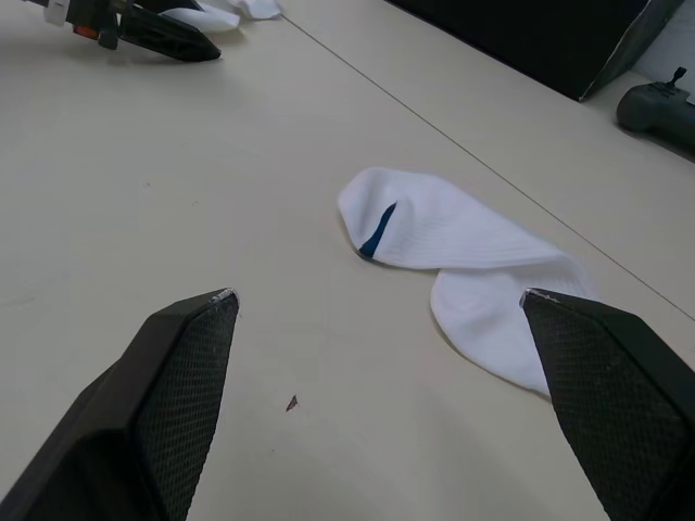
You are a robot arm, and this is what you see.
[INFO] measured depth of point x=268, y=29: 0.411 meters.
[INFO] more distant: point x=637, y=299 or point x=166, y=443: Point x=637, y=299.
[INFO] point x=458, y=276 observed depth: 0.227 meters.
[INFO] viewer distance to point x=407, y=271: 0.226 meters.
